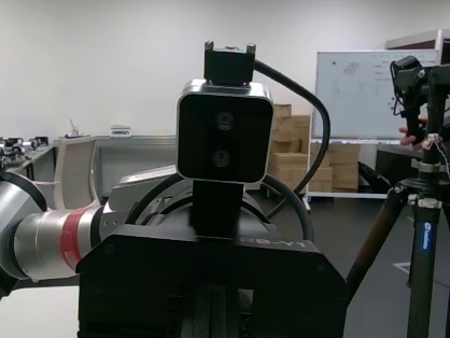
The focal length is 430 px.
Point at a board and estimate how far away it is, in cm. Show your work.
Pixel: (359, 96)
Edges: (377, 51), (377, 139)
Span in the image = 139 - 51 = 88 px
True span ~ 90.5 cm
Depth = focal length * true span / span in the image = 430 * 90.5 / 88 = 442.2 cm
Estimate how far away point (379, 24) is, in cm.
521.2
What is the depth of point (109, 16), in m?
4.807
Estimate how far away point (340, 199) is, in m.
5.206
